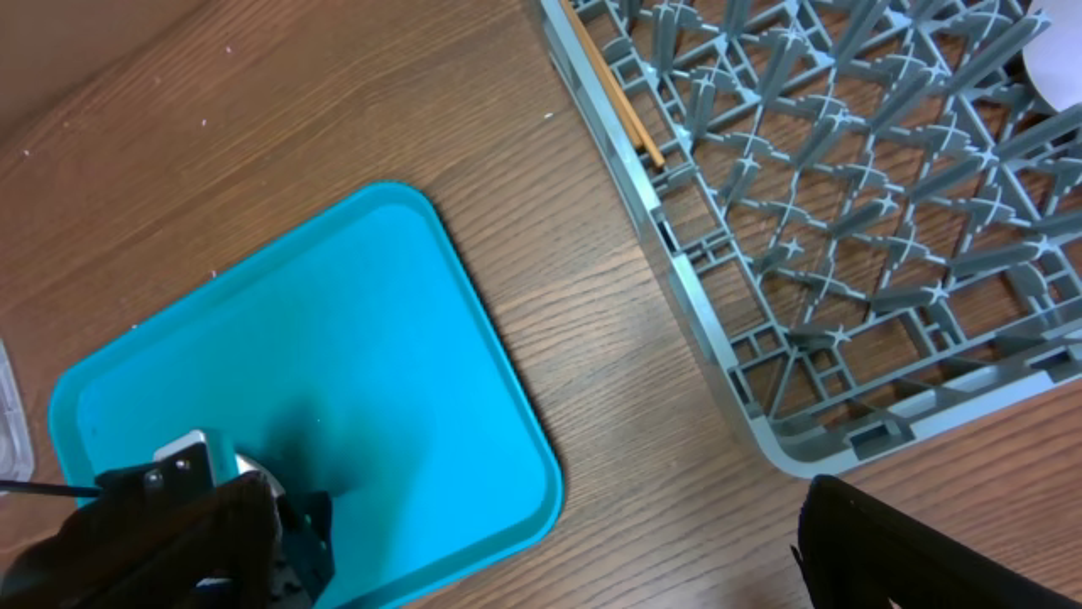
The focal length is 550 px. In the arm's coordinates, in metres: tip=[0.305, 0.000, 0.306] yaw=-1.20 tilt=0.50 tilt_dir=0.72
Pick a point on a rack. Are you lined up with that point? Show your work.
Rack: at (812, 220)
Going straight down, the gripper lands at: (618, 367)
Error right in the picture ≈ 0.130 m
Error up in the picture ≈ 0.102 m
Picture right, in the arm's axes = (cos(yaw), sin(yaw)) = (cos(-1.20), sin(-1.20)) = (0.362, -0.932)
Picture up, in the arm's axes = (-sin(yaw), cos(yaw)) = (0.932, 0.362)
Move = error right × picture right + error up × picture up = 0.130 × (0.362, -0.932) + 0.102 × (0.932, 0.362) = (0.142, -0.084) m
Goal = tip + move = (0.305, 0.000) + (0.142, -0.084) = (0.447, -0.084) m
Length of the move = √(0.142² + (-0.084)²) = 0.165 m
Lined up (within 0.02 m)? 0.165 ≥ 0.02, so no
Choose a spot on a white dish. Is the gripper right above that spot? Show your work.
White dish: at (1055, 68)
Going straight down, the gripper lands at: (618, 367)
Error right in the picture ≈ 0.245 m
Error up in the picture ≈ 0.175 m
Picture right, in the arm's axes = (cos(yaw), sin(yaw)) = (cos(-1.20), sin(-1.20)) = (0.362, -0.932)
Picture up, in the arm's axes = (-sin(yaw), cos(yaw)) = (0.932, 0.362)
Move = error right × picture right + error up × picture up = 0.245 × (0.362, -0.932) + 0.175 × (0.932, 0.362) = (0.252, -0.165) m
Goal = tip + move = (0.305, 0.000) + (0.252, -0.165) = (0.557, -0.165) m
Length of the move = √(0.252² + (-0.165)²) = 0.301 m
Lined up (within 0.02 m)? 0.301 ≥ 0.02, so no
